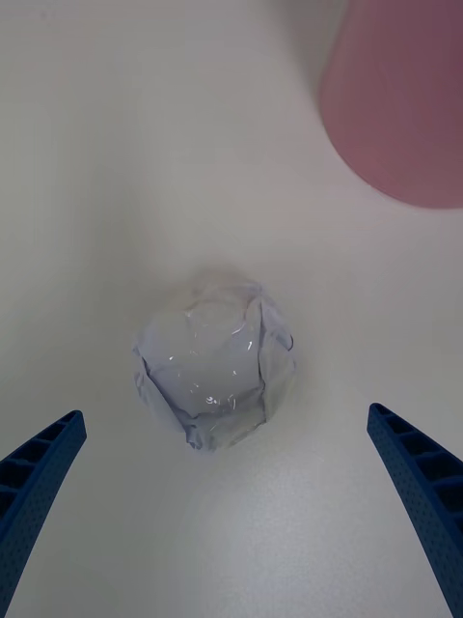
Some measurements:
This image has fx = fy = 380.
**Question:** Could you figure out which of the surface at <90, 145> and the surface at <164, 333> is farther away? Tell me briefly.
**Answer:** The surface at <90, 145>.

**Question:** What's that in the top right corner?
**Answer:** It's a smooth, pink object with a rounded edge, only partly in view.

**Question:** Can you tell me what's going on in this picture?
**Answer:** Two blue gripper fingers are poised on either side of a crumpled, shiny wad on a pale surface, with a pink rounded object nearby.

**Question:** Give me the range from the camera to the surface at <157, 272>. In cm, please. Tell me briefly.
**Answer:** Estimated at 22.5 cm.

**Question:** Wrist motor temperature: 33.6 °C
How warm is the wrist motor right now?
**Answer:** The wrist motor is at 33.6 °C.

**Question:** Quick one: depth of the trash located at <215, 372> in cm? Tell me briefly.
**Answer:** 14.9 cm or so.

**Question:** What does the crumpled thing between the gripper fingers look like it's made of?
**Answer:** Clear, shiny plastic film

